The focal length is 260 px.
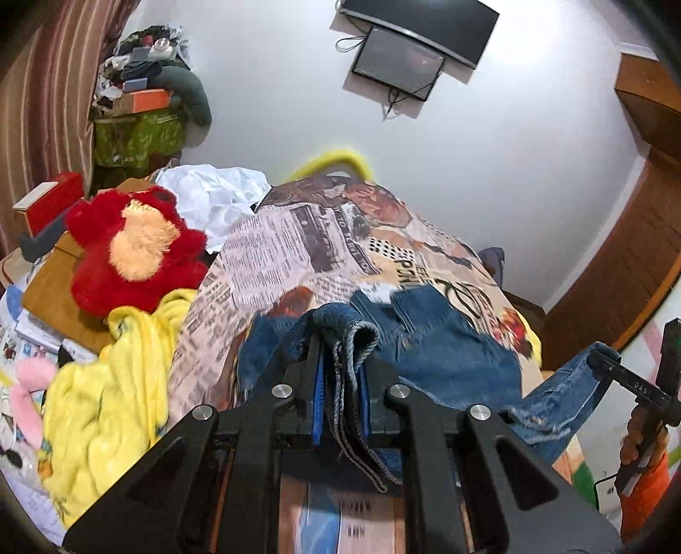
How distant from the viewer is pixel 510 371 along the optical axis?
1.251 feet

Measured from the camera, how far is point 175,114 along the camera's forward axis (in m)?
1.03

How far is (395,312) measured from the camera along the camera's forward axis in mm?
406

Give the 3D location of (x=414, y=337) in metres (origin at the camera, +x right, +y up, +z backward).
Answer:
(0.113, -0.098, -0.386)

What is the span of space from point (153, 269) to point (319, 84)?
1.26 m

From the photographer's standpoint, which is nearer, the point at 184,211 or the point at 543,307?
the point at 184,211

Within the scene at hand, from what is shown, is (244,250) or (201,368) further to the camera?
(244,250)

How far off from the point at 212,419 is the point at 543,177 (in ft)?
6.38

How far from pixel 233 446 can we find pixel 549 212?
2089 mm

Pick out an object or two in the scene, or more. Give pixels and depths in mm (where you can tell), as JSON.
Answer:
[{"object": "yellow blanket", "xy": [107, 405]}, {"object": "newspaper-print blanket", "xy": [290, 256], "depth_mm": 503}, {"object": "red plush toy", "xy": [132, 247], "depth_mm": 324}, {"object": "blue denim jacket", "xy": [451, 350], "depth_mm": 375}]

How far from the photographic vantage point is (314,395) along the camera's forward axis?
7.5cm

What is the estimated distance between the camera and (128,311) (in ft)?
0.93

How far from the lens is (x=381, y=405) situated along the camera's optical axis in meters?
0.07

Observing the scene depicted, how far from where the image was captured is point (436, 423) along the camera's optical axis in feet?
0.20

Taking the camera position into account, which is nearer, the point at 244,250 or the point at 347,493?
the point at 347,493

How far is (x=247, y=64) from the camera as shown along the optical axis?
3.333 feet

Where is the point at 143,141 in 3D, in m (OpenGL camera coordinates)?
(-0.973, 0.648, -0.881)

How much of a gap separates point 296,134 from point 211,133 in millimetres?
544
